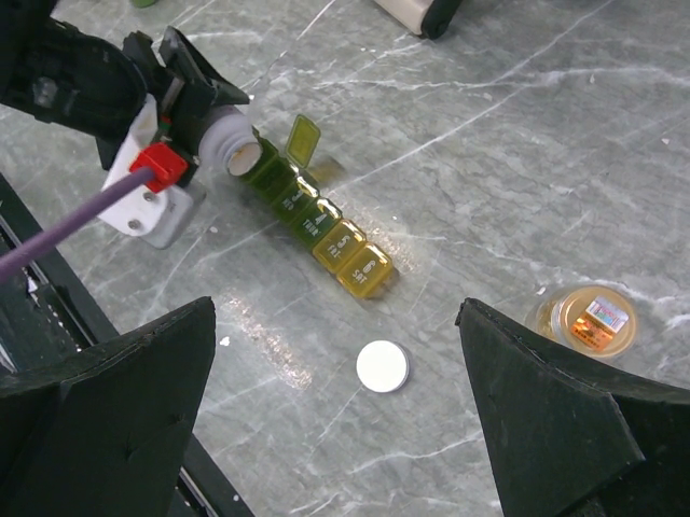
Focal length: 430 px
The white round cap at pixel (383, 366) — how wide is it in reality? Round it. 4 cm.
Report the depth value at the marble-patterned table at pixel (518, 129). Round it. 36 cm.
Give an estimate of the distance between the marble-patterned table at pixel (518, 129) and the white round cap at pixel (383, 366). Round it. 23 cm.
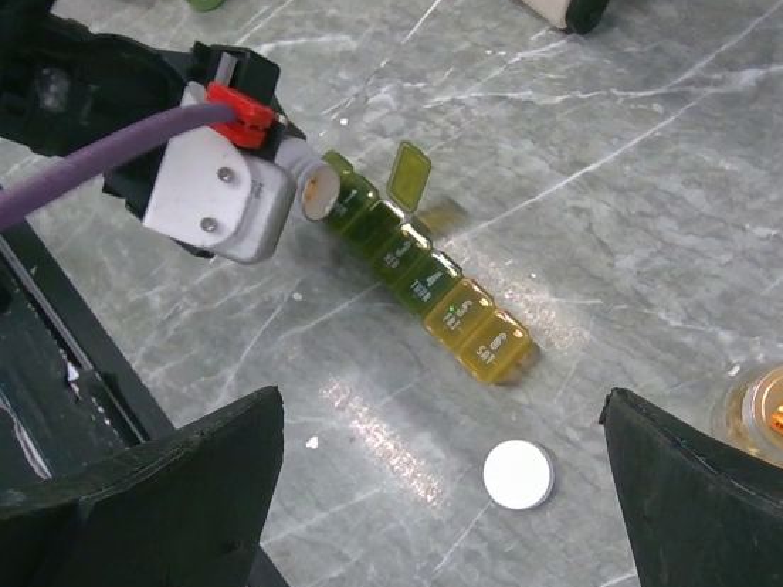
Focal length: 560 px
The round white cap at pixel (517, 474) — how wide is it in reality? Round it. 4 cm.
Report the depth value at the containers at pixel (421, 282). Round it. 35 cm.
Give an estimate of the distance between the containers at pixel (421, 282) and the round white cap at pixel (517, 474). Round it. 13 cm.
